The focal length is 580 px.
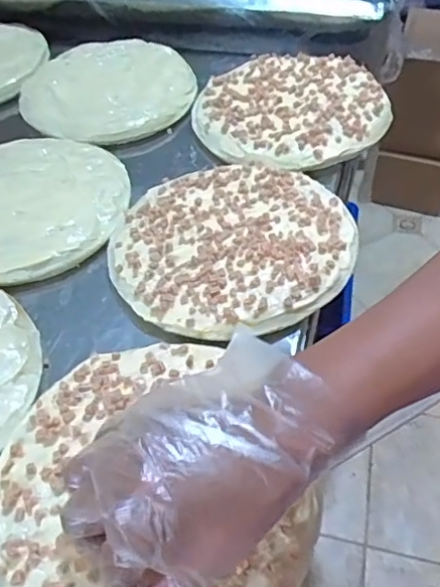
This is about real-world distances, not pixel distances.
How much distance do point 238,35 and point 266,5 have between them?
0.158 ft

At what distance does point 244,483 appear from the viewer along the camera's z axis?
10.25 inches

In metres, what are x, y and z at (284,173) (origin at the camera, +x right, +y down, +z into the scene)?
(0.060, -0.112, 0.540)

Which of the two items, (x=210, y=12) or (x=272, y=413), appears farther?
(x=210, y=12)

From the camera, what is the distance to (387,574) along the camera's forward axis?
1045 mm

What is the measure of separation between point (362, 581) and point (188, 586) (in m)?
0.880

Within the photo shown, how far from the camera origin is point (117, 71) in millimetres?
657

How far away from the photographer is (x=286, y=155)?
556 mm

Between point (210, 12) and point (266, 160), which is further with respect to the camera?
point (210, 12)

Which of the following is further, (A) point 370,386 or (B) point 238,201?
(B) point 238,201

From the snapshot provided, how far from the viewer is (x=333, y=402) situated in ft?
0.911

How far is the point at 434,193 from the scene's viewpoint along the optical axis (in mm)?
1677

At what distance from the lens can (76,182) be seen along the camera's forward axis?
1.758ft

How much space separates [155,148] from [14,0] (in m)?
0.320

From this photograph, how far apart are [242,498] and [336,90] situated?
0.484 metres

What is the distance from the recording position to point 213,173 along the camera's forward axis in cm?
54.1

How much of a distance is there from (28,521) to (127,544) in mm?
109

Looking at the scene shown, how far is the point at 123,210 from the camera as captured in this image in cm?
52.1

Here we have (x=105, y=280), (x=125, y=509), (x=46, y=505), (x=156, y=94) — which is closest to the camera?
(x=125, y=509)

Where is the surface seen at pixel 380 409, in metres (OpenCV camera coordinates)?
(0.077, 0.056, 0.286)

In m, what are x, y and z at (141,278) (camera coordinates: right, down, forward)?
(-0.063, -0.012, 0.459)

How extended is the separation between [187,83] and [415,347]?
460 millimetres

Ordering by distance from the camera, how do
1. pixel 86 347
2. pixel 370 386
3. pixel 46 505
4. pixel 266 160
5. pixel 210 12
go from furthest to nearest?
pixel 210 12 → pixel 266 160 → pixel 86 347 → pixel 46 505 → pixel 370 386
